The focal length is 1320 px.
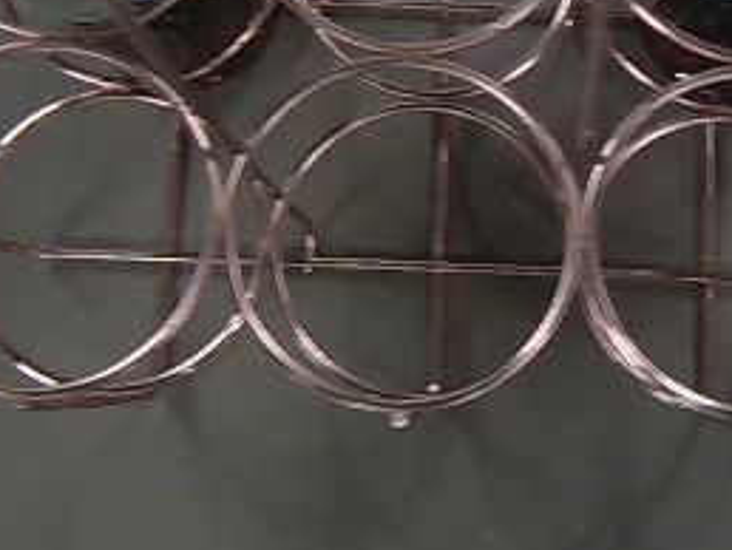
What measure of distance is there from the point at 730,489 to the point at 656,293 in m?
0.07

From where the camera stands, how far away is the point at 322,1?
0.45 metres

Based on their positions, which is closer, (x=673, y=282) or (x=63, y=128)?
(x=673, y=282)

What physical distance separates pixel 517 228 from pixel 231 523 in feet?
0.42

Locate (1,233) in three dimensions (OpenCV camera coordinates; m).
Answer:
(-0.117, -0.014, 0.454)

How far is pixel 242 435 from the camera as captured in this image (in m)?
0.44

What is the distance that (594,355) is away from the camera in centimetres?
42.5

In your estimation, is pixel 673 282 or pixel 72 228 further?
pixel 72 228

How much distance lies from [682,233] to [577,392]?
0.06 m

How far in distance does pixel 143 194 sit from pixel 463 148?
0.11 m

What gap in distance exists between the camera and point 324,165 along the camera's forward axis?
1.450 ft

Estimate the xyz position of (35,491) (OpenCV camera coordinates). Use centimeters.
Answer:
(-10.2, 6.7, 44.4)

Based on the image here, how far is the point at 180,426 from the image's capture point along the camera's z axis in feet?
1.44

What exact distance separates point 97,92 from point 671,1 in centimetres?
19.1

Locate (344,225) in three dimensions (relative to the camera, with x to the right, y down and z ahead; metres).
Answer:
(-0.007, -0.016, 0.439)

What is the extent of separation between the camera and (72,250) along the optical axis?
1.464ft

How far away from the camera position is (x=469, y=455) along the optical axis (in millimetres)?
428

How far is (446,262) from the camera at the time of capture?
43.4cm

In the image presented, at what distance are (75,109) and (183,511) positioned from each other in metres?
0.14

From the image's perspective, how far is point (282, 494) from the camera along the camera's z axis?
0.43 m
